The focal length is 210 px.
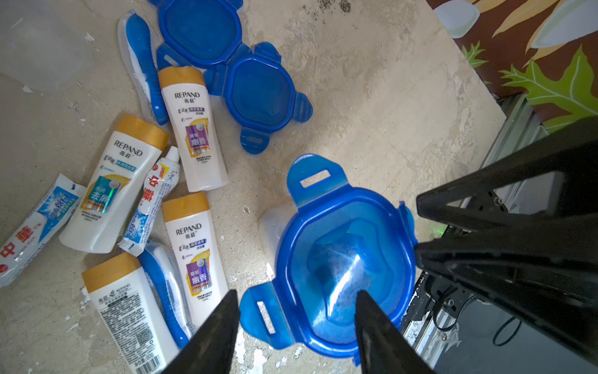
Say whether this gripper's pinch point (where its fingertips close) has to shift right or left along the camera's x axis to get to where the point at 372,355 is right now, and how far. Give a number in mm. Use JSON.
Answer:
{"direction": "right", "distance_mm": 28}

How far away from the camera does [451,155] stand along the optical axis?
34.4cm

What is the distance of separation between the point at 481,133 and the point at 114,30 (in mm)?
537

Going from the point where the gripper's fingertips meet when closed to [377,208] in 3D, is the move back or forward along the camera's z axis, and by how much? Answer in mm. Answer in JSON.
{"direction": "forward", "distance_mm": 26}

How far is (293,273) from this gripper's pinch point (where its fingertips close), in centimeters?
1.4

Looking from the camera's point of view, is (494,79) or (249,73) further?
(494,79)

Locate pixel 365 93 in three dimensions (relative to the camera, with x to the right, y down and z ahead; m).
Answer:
(0.098, -0.122, 0.301)

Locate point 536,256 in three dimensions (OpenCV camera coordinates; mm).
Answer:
(83, 23, 73)

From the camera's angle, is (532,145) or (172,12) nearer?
(532,145)

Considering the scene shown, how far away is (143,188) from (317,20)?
287 mm

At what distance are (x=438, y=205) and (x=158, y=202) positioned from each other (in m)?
0.234

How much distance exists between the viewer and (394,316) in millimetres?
120

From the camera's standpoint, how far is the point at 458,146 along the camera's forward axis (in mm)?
349

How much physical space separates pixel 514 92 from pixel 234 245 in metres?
0.577

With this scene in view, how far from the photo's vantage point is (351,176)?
0.286 m

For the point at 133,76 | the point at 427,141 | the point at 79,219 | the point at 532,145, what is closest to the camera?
the point at 532,145

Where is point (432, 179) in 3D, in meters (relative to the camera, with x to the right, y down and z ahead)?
(0.212, -0.008, 0.329)

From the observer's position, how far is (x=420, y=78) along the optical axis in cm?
33.4

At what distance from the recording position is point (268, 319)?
0.107 meters

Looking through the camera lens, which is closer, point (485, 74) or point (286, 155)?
point (286, 155)

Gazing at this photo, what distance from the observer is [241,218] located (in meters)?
0.241

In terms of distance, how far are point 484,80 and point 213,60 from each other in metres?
0.524

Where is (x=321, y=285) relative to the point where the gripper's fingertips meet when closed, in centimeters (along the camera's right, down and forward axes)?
(1.3, -0.1, 1.5)

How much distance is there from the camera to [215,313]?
0.257 feet

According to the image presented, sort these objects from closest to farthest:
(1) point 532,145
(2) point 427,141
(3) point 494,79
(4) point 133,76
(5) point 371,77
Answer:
(1) point 532,145
(4) point 133,76
(5) point 371,77
(2) point 427,141
(3) point 494,79

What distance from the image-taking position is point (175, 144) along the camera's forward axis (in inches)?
8.89

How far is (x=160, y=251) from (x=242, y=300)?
14.5cm
